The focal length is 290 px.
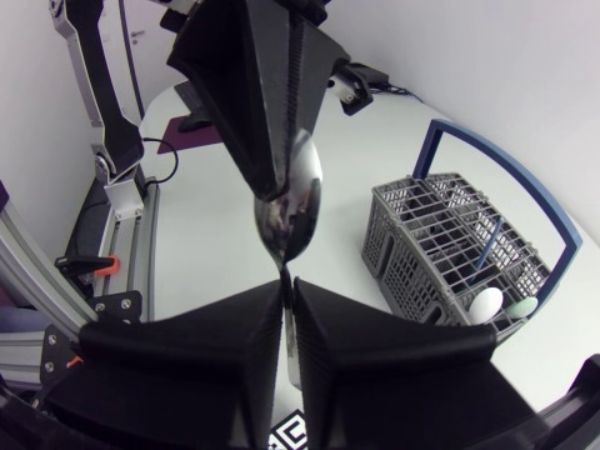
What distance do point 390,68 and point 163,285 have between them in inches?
45.60

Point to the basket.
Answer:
(465,255)

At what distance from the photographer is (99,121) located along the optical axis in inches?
12.26

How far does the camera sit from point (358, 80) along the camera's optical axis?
0.509 ft

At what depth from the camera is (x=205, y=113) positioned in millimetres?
737

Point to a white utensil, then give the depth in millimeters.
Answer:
(488, 304), 183 millimeters

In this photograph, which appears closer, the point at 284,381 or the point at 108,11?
the point at 284,381

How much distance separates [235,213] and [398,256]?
286 millimetres

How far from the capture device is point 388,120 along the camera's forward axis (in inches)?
30.28

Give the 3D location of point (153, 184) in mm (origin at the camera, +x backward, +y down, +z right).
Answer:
(-485, -75, -278)

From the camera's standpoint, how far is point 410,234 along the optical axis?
269mm

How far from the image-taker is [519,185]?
542 millimetres

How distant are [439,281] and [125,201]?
0.455m

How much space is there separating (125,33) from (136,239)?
2.561 metres

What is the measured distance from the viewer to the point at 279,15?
3.40 inches

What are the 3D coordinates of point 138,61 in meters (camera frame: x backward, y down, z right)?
(-2.021, -1.513, -1.514)

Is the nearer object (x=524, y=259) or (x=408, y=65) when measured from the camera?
(x=524, y=259)

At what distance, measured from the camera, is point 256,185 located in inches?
3.44

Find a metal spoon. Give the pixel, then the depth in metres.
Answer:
[289,211], 0.087 metres

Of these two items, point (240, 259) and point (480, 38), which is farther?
point (480, 38)
